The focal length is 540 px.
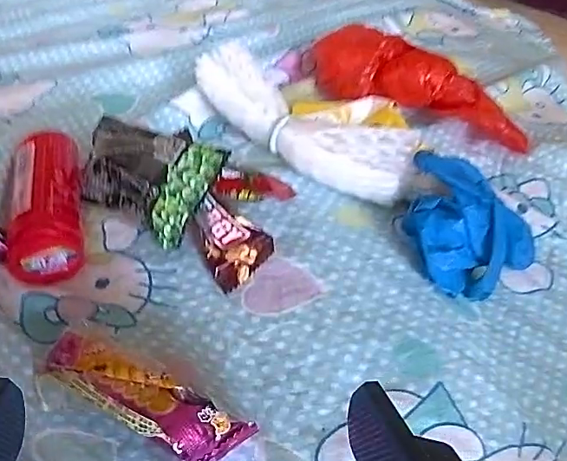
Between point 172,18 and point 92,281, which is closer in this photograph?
point 92,281

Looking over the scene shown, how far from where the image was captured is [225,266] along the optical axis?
231 mm

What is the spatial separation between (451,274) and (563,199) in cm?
11.7

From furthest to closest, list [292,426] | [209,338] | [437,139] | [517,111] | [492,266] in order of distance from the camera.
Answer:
[517,111] > [437,139] > [492,266] > [209,338] > [292,426]

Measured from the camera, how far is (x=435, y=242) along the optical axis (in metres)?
0.24

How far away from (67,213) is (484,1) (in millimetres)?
620

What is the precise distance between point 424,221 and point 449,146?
4.33 inches

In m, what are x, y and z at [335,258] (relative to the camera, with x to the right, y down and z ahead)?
(0.025, 0.013, 0.249)

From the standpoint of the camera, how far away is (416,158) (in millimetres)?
248

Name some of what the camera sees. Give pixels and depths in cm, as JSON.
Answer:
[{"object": "crumpled blue glove", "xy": [465, 236], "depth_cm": 24.0}, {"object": "red tube", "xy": [42, 205], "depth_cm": 21.7}, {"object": "black-and-green wrapper", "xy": [157, 184], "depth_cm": 23.2}, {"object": "red bag", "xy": [408, 75], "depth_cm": 30.9}, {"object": "magenta-and-orange wrapper", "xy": [148, 405], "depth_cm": 15.6}]

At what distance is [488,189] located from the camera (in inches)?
10.34

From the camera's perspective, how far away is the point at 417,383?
205 mm

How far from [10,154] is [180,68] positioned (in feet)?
0.47

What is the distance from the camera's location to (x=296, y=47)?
36.7cm

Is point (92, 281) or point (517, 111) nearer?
point (92, 281)

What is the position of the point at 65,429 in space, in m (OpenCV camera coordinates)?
(-0.076, 0.072, 0.170)

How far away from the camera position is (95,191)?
0.25 metres

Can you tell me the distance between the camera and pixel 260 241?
0.24 meters
